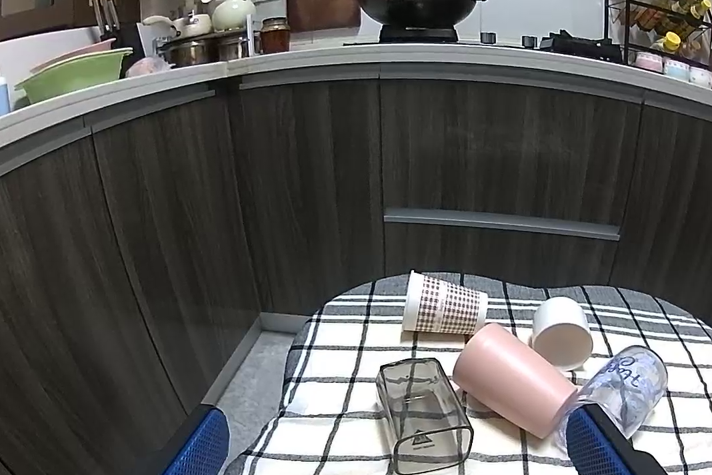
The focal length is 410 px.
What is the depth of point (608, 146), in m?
0.799
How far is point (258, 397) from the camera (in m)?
1.032
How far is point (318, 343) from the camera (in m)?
0.480
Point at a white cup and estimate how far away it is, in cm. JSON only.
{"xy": [563, 334], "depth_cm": 40.7}
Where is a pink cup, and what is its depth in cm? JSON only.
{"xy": [513, 379], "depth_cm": 35.0}
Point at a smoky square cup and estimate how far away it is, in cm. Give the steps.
Location: (424, 415)
Endpoints: (386, 421), (463, 407)
Size in pixels = sqrt((463 - 386)**2 + (421 - 407)**2) = 78 px
Actual size ~ 6.4 cm
Distance from the camera = focal length * actual size / size in pixels = 410 * 6.4 / 78 = 33.6 cm
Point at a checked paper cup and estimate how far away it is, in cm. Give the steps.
Location: (444, 302)
Endpoints: (404, 302), (487, 310)
Size in pixels = sqrt((487 - 404)**2 + (310 - 302)**2) = 83 px
Actual size ~ 9.5 cm
Distance from the camera = focal length * actual size / size in pixels = 410 * 9.5 / 83 = 46.9 cm
